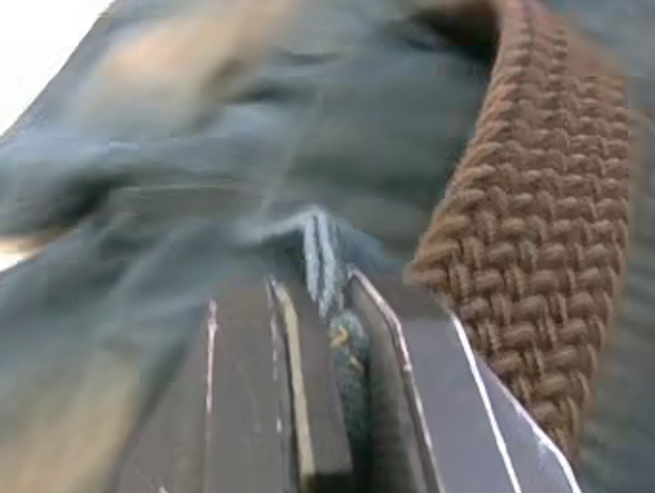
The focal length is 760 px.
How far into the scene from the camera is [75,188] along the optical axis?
1.113 ft

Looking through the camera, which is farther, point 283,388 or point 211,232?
point 211,232

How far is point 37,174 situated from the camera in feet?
1.262

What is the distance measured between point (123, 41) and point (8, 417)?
0.269 m

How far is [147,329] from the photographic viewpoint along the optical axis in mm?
263

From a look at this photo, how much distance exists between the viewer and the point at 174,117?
359 mm

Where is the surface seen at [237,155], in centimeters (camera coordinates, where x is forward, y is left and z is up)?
(29.7, 3.6, 3.6)

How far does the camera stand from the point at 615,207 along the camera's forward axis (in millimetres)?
124

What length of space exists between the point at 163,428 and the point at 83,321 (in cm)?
23.6

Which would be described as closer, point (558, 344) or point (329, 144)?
point (558, 344)

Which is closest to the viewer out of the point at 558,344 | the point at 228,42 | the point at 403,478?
the point at 403,478

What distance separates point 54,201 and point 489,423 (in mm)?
319

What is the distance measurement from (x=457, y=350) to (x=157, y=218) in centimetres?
24.1

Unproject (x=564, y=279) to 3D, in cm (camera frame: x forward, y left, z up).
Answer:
(10.9, -3.3, -0.5)

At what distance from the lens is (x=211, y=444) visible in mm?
61

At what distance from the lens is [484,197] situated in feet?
0.374

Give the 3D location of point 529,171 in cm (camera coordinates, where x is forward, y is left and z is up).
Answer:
(12.1, -3.1, 1.2)

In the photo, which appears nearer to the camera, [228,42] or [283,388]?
[283,388]

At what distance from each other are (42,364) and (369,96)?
0.160 metres

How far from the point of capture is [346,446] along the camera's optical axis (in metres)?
0.063

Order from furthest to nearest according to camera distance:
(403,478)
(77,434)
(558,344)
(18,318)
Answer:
(18,318), (77,434), (558,344), (403,478)

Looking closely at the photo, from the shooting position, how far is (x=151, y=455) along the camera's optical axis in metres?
0.062

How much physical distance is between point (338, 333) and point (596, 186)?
64 millimetres
